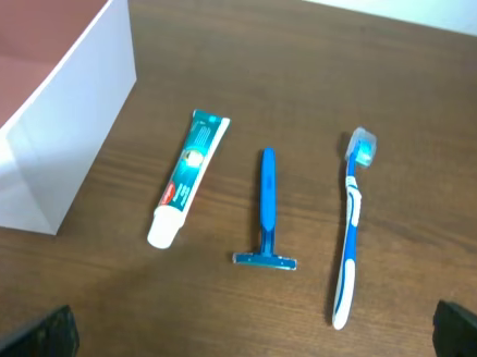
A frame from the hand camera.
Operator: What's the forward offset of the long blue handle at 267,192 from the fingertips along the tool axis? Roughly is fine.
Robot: About 17 cm.
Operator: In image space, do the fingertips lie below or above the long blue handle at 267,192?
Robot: Below.
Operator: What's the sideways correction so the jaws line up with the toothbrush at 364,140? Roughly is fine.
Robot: 11 cm right.
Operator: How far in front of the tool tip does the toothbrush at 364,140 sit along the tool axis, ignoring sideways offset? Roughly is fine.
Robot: About 25 cm.
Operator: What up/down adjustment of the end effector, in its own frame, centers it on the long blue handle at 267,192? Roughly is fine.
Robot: 4 cm down.
